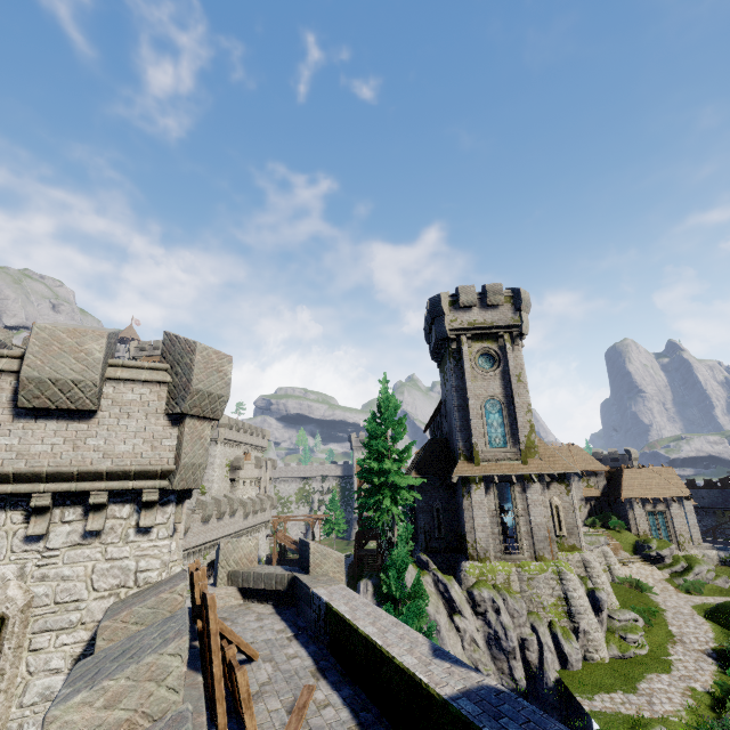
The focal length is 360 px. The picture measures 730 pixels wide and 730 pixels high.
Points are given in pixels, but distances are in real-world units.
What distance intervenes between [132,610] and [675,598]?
132ft

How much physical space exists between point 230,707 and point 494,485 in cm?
2271

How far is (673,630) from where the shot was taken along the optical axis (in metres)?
24.3

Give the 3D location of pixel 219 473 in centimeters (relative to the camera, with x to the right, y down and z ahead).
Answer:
(-2205, 1652, 5534)

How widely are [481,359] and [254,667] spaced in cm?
2520

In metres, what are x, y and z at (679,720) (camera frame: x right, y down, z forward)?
(14.62, 16.53, 16.98)

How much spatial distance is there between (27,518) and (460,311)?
27.6 m

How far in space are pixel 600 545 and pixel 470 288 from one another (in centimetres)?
2599

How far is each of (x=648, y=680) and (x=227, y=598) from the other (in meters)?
23.0

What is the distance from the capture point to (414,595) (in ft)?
48.9

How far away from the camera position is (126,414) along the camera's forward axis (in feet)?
28.2

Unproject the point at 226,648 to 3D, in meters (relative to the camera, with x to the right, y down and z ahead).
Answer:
(-2.61, 5.33, 6.87)

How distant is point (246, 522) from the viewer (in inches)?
1779

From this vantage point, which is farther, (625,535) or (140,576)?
(625,535)

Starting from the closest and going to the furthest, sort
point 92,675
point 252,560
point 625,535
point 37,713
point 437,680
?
1. point 92,675
2. point 437,680
3. point 37,713
4. point 252,560
5. point 625,535

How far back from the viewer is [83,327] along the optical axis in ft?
27.9

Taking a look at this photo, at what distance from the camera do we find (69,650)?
747cm

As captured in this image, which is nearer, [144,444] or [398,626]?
[398,626]

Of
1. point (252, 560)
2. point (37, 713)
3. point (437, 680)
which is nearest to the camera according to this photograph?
point (437, 680)

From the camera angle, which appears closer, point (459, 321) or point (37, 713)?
point (37, 713)

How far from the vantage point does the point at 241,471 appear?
2317 inches

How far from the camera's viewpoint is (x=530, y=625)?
22.2 m

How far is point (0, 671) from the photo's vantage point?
6910 mm
